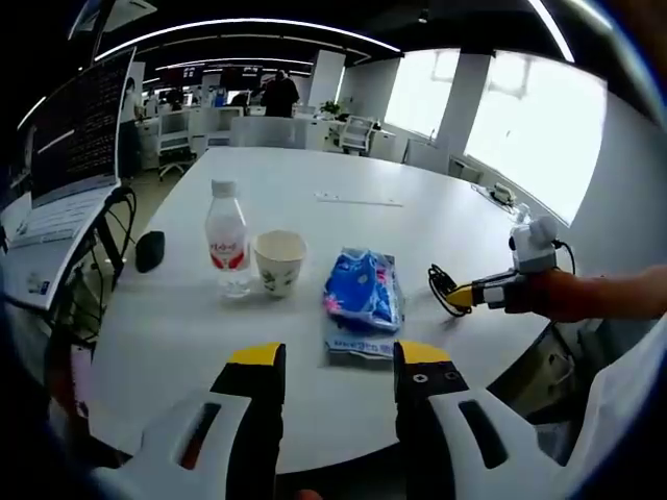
camera range to the blue plastic packet seen at (362, 291): 31.9 cm
the paper cup seen at (278, 249) length estimate: 9.0 cm
